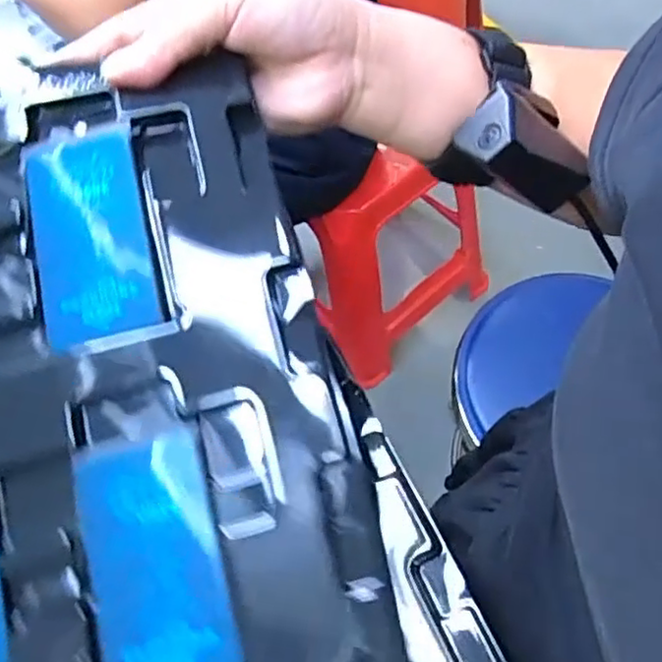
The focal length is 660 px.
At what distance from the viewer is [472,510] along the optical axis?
0.44 m

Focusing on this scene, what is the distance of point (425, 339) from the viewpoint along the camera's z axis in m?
1.35

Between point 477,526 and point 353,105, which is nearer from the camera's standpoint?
point 353,105

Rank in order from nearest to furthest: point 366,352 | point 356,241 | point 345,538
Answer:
1. point 345,538
2. point 356,241
3. point 366,352

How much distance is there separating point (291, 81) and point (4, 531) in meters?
0.21

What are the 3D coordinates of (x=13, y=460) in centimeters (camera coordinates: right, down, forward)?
(-11.0, 4.3, 24.7)

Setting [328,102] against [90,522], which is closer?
[90,522]

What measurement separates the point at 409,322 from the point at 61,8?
0.86m

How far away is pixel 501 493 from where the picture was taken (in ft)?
1.34

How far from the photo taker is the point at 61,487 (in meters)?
0.24

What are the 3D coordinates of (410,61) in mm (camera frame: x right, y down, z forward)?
(38, -126, 290)

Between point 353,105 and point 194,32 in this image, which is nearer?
point 194,32

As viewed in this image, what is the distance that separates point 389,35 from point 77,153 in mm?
144

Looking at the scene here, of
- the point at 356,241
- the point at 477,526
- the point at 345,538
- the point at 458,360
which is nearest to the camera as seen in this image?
the point at 345,538

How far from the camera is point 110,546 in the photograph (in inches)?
9.55

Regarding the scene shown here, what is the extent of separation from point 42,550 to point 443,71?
0.25 meters

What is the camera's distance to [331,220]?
1.01 meters

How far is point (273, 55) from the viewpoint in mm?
277

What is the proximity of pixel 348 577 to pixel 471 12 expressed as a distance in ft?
5.28

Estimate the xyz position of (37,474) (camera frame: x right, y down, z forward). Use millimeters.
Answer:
(-101, 48, 246)

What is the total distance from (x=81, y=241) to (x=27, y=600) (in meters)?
0.13

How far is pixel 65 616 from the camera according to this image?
23.7 centimetres

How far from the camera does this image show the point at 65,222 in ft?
0.86
